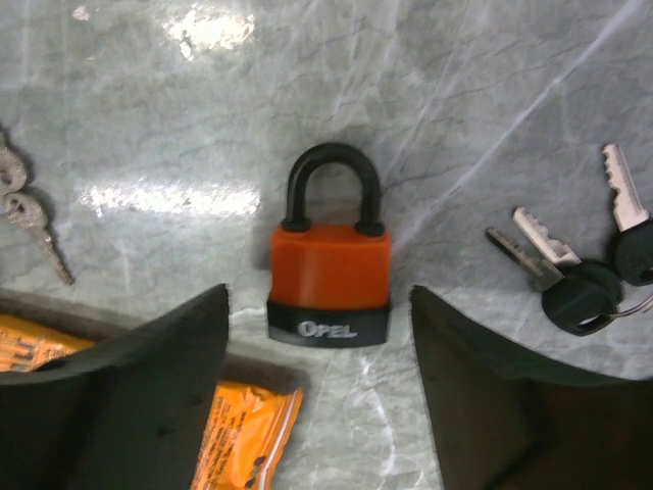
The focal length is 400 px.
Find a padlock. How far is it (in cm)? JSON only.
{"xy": [330, 295], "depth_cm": 14.0}
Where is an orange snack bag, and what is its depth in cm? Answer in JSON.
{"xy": [250, 423], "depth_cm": 17.8}
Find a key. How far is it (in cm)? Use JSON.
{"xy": [634, 244], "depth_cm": 13.7}
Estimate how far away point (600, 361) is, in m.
0.168
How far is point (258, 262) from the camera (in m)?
0.163
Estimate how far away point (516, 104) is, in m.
0.126
